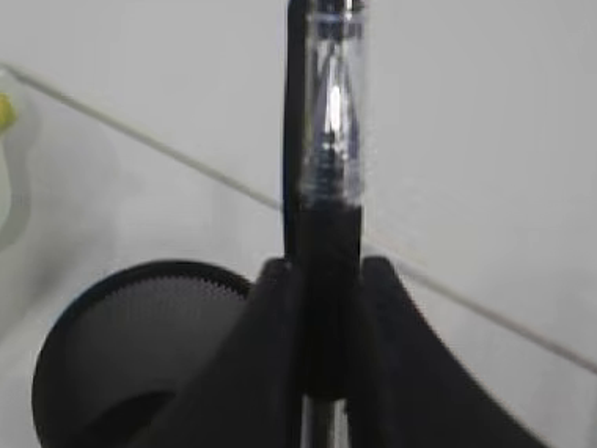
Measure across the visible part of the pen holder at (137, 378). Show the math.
Real size ≈ 7.4 cm
Edges: (38, 439), (204, 263)
Apparent size = √((204 − 38)² + (439 − 263)²) = 242 px
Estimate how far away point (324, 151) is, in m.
0.110
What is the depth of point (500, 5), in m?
0.600
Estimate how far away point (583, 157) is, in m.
0.496
